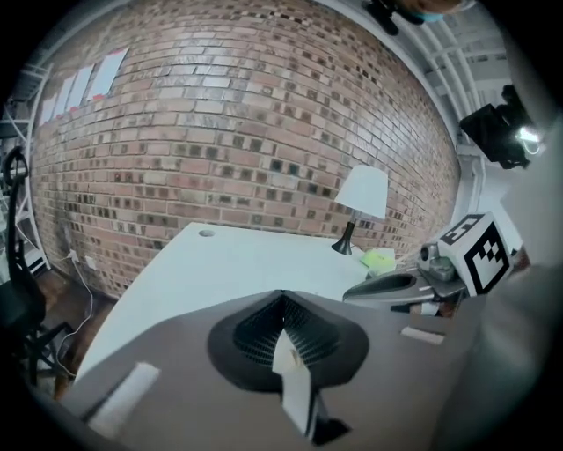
Pick the farther one: point column 376, row 129 or point column 228, row 121.
point column 376, row 129
What's the 3D distance point column 253, row 266 to point column 230, row 146 in cm? Just the number.
43.4
In three-dimensional space, how far apart are point column 174, row 315 and point column 340, row 276 in cm? Just the number.
40.9
Between point column 350, row 164 and point column 228, row 121, what's the distance in cm? Just the number.
57.8
Which is farther from the spot the photo was taken from, point column 253, row 266 or point column 230, row 146?
point column 230, row 146
Could you figure out which of point column 174, row 315 and point column 350, row 164 is farther away?
point column 350, row 164
Guess how far point column 340, row 276 is from the lens. [cm] Just the number.
36.4
